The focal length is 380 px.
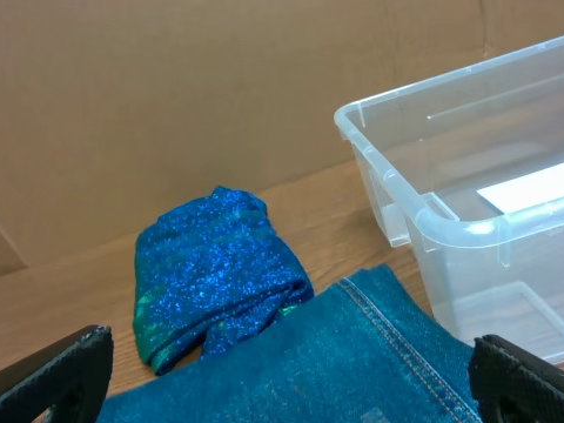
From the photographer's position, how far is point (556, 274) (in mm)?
195

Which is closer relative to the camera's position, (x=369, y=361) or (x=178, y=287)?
(x=369, y=361)

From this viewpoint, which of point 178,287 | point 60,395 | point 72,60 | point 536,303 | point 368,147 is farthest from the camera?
point 72,60

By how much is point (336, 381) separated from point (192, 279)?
0.598ft

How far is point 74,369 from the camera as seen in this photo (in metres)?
0.081

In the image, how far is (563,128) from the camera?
1.397 feet

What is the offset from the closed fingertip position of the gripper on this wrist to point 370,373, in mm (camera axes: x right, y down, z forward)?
(58, 76, 163)

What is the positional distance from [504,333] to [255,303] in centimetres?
19.8

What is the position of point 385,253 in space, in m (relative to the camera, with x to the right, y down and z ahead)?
(0.108, 0.043, 0.392)

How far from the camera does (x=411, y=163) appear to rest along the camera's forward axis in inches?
16.97

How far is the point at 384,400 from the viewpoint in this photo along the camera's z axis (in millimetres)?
239

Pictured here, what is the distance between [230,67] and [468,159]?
0.346 meters

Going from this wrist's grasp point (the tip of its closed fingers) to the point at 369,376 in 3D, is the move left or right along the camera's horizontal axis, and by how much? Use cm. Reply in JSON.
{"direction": "right", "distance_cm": 5.7}

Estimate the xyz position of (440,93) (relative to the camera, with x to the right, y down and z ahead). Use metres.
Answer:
(0.170, -0.127, 0.402)

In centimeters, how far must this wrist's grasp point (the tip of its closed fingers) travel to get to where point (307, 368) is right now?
19.9

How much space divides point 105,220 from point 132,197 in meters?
0.063

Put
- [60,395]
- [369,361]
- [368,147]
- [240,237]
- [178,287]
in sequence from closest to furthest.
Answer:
[60,395]
[369,361]
[368,147]
[178,287]
[240,237]

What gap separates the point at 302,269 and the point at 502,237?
0.744 ft

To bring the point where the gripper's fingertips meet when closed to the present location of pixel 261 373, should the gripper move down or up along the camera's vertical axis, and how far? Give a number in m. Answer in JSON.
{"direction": "down", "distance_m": 0.088}

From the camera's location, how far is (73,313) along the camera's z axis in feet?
1.577

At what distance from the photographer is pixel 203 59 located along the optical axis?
0.545 metres

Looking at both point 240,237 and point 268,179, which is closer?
point 240,237

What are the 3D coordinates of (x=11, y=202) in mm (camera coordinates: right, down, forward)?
(-426, -14, 610)

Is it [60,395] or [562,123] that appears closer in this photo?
[60,395]

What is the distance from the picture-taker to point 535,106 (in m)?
0.412

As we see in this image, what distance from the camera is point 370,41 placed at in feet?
1.823

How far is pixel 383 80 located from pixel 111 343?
1.887ft
